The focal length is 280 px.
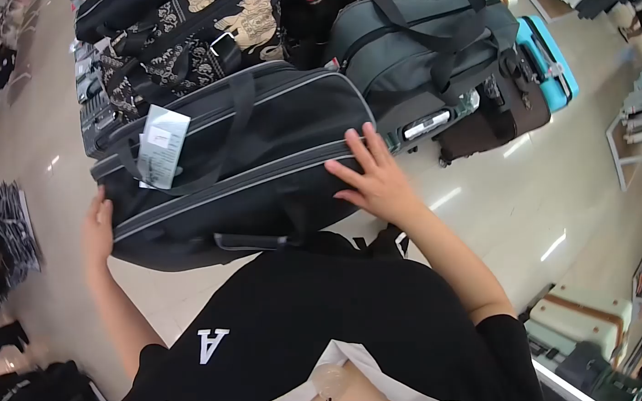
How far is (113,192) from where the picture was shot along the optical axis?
39.7 cm

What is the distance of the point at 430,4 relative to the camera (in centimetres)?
41.2

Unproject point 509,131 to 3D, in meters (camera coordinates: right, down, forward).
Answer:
(0.627, -0.213, 0.751)

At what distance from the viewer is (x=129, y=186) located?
394mm

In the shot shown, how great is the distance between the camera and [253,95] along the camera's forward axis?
0.35 m

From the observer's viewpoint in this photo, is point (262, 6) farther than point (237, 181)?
Yes

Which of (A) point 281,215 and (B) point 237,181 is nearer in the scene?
(B) point 237,181

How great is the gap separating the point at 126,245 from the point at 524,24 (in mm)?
1389

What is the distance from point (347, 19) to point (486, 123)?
2.112ft

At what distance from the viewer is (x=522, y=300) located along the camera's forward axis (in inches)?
54.39

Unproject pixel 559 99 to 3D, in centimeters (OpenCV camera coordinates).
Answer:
(92.1, -36.1, 72.2)

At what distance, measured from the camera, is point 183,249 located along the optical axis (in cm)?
42.2

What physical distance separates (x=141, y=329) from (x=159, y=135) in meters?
0.29

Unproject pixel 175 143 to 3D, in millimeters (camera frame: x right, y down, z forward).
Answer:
(-212, -80, 362)

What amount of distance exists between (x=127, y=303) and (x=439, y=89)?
60.6 centimetres

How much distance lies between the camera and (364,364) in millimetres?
179

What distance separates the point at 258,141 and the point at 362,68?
0.21m

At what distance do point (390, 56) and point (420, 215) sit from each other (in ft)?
0.84

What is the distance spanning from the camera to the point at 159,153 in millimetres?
362

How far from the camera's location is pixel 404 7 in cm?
42.3
